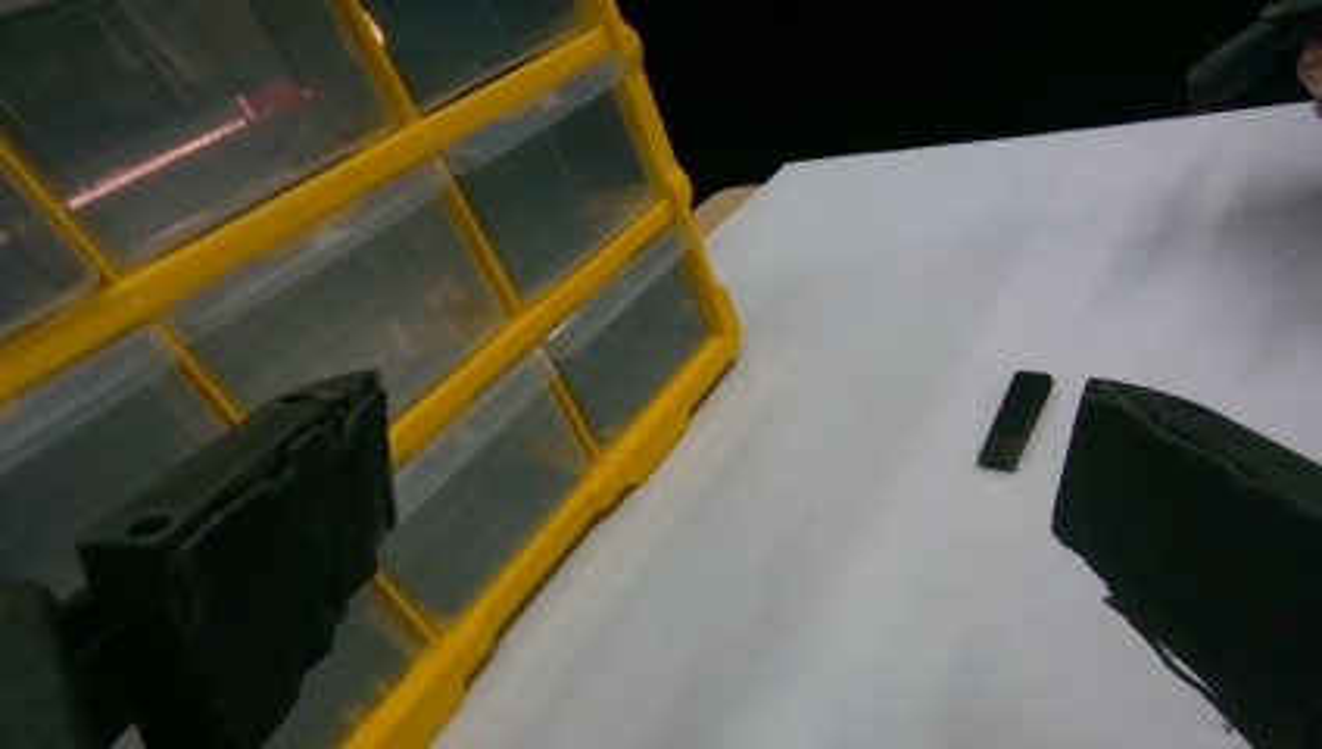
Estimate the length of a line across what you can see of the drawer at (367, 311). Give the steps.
True size ≈ 10.8 cm
Endpoints: (232, 390), (469, 252)
Size in pixels = √((469 - 232)² + (390 - 252)²) = 274 px
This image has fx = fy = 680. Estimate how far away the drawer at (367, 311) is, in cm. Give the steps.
Depth = focal length · true size / size in pixels = 680 · 10.8 / 274 = 26.8 cm
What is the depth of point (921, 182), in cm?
56.4
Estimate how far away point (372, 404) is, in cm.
8.5
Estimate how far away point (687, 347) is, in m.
0.419
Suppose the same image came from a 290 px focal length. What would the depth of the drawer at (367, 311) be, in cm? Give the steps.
Depth = focal length · true size / size in pixels = 290 · 10.8 / 274 = 11.4 cm
